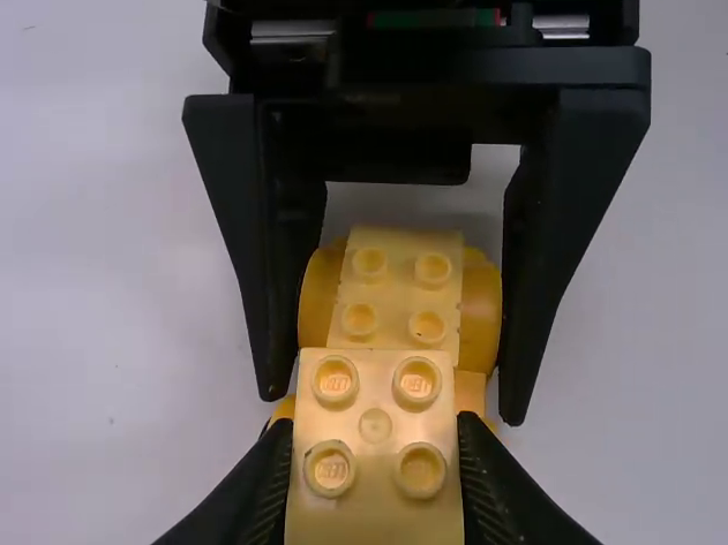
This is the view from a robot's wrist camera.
What is the distance between the spot at pixel [104, 167] and the yellow two-by-two block near [375, 430], measured point to point? Report lengths in centimetres. Roughly is fine.
Answer: Approximately 18 centimeters.
Let me know whether the yellow two-by-two block near [375, 430] is farther from the camera than 4 centimeters.
Answer: Yep.
does the spot at pixel [76, 337] sit closer to the lens than the spot at pixel [605, 104] does
Answer: Nope.
What's the camera's distance to the spot at pixel [181, 211]? Report lengths in centimetres. Roughly is fine.
Answer: Approximately 18 centimeters.
What depth does the camera see the spot at pixel [389, 522] at? Report lengths in centimetres. Roughly is fine.
Answer: Approximately 8 centimeters.
Looking at this photo, what's the depth of the spot at pixel [459, 89]? Report lengths in centimetres. Roughly is fine.
Answer: Approximately 10 centimeters.
how far away is the spot at pixel [615, 136] from the camera in this shot
Report lengths in centimetres. Roughly is fine.
Answer: Approximately 9 centimeters.
